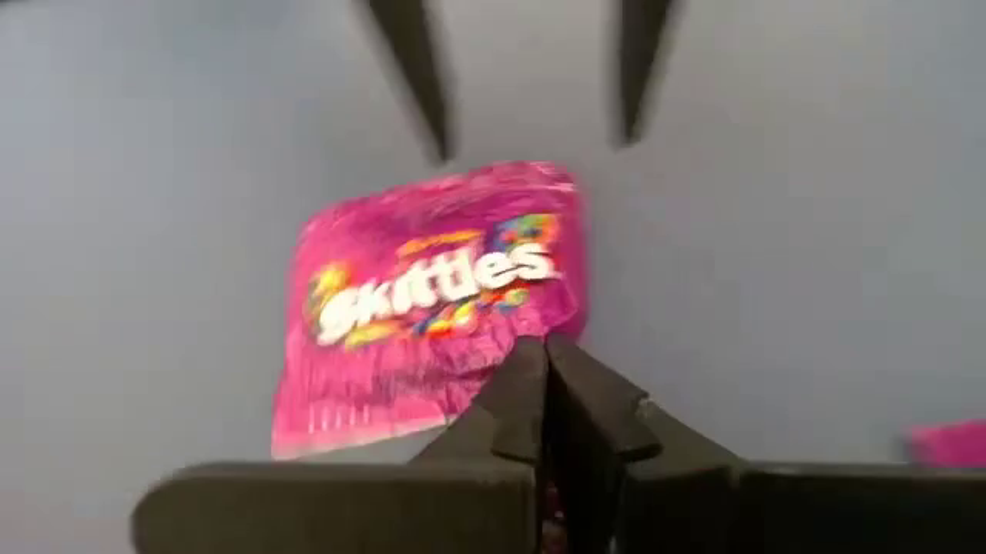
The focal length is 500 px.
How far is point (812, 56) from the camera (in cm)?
15.6
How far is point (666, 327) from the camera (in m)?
0.105
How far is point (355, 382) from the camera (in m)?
0.109
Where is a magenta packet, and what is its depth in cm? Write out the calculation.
Pixel: (439, 263)
Edges: (286, 337), (583, 268)
Size in pixels = √((583 − 286)² + (337 − 268)²) = 305 px
Physical size ≈ 7.2 cm
Depth = focal length × physical size ÷ size in pixels = 500 × 7.2 ÷ 305 = 11.8 cm
